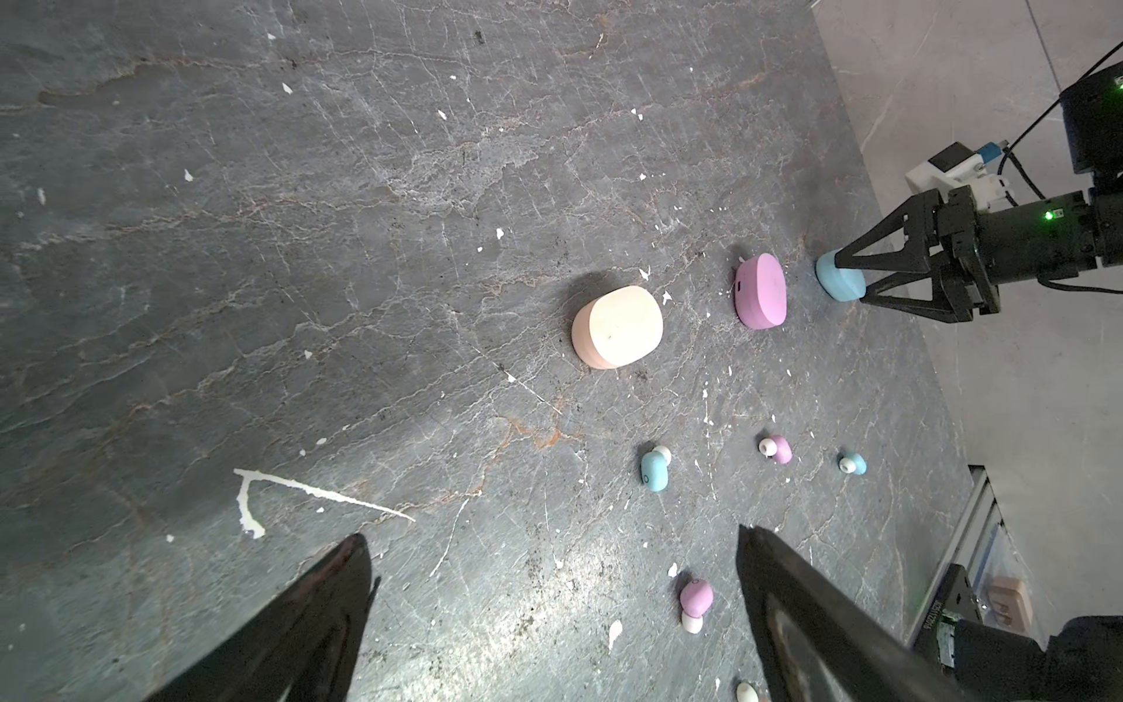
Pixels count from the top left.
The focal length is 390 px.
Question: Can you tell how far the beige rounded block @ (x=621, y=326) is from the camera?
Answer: 22.6 cm

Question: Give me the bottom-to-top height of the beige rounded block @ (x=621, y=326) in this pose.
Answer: 2.7 cm

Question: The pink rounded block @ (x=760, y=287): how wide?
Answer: 4.3 cm

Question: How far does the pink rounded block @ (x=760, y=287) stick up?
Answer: 2.6 cm

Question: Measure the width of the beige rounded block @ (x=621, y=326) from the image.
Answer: 3.9 cm

